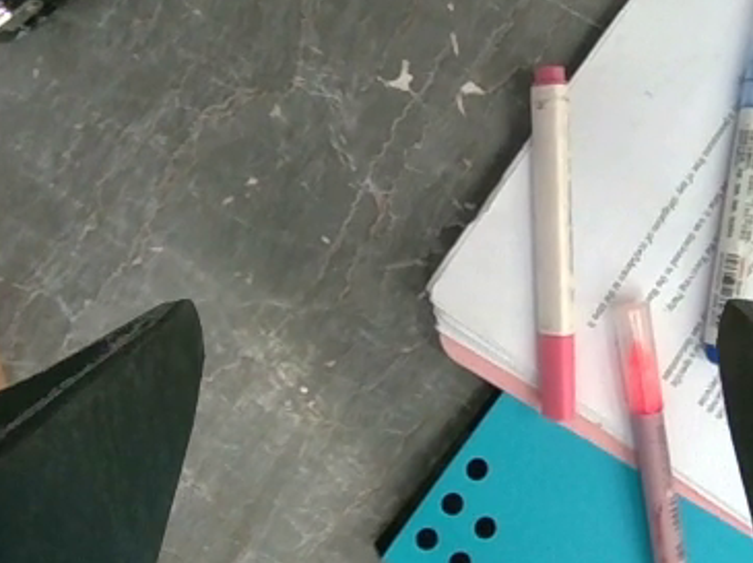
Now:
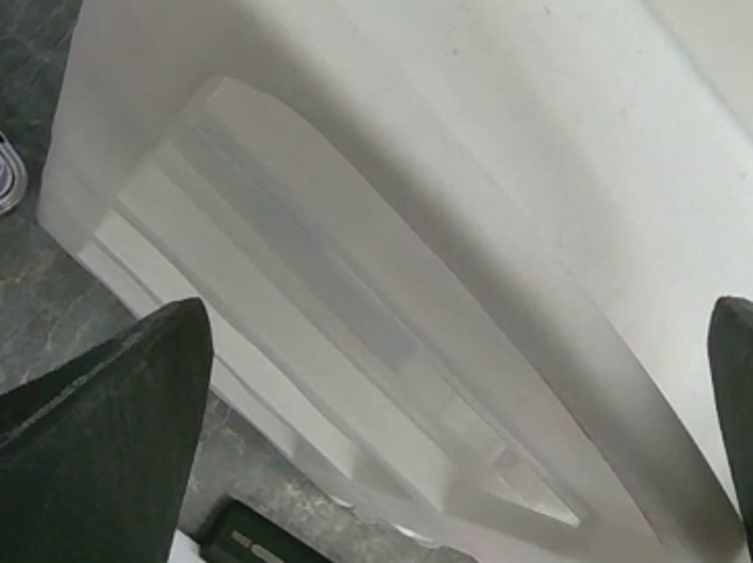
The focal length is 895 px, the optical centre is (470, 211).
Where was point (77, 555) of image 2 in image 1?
on the gripper
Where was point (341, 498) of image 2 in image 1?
out of view
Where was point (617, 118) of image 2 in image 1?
out of view
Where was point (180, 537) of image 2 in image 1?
out of view
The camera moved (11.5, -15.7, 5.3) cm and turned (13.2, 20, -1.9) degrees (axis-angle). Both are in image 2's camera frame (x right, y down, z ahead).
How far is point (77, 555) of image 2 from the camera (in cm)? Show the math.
Same point in image 1: it moves with the camera, so can't triangulate
Estimated depth ≈ 9.8 cm
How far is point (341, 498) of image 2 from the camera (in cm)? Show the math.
Same point in image 1: out of view, so can't triangulate
Estimated depth ≈ 33.9 cm
